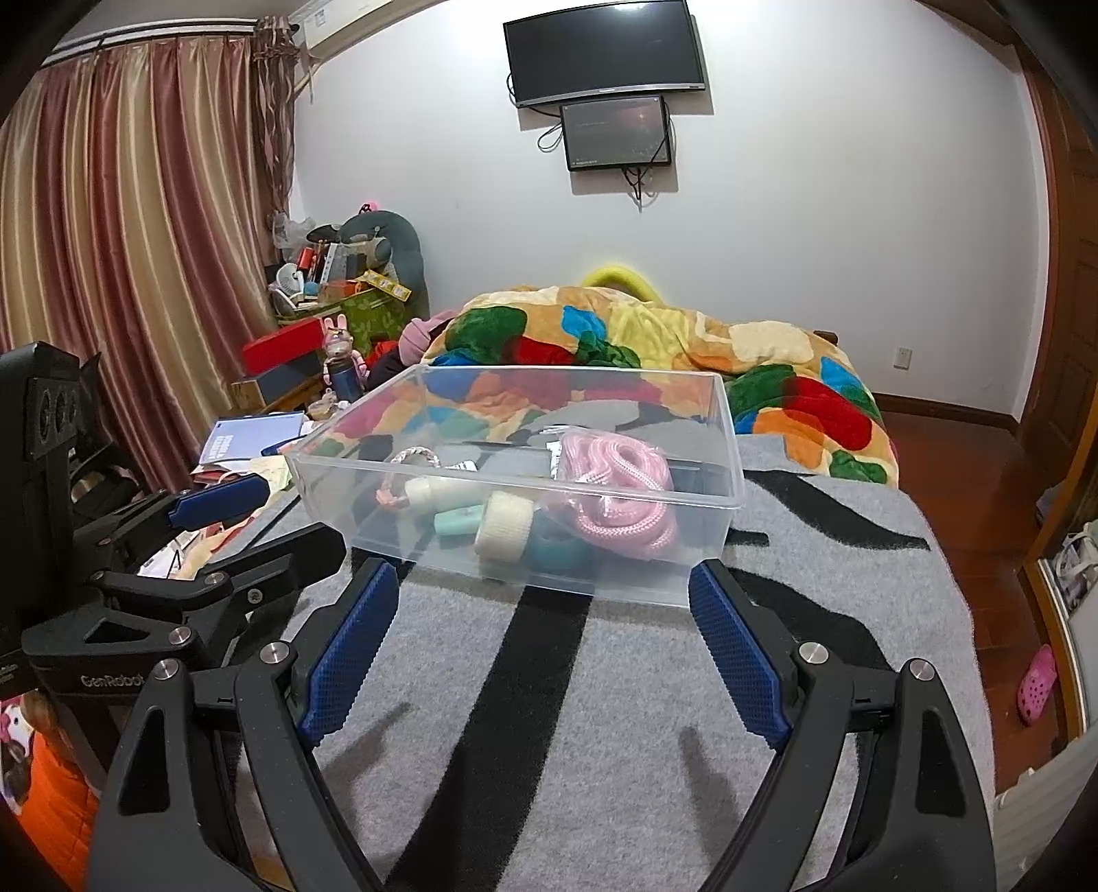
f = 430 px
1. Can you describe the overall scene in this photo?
Black gripper arms with blue pads reach over a grey and black cloth in a bedroom, where a clear plastic box holds a bundle of pink cord, rolls and other small items. Behind it are a colourful blanket and a pale wall with a screen mounted on it. Striped curtains and a cluttered corner are on the left, with a wooden door on the right.
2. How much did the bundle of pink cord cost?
The photo can't tell us its price
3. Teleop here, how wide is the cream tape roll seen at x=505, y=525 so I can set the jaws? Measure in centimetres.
Approx. 2.5 cm.
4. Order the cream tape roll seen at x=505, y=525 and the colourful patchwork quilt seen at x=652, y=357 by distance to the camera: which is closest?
The cream tape roll.
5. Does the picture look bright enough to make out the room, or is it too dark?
Bright enough to make out the room
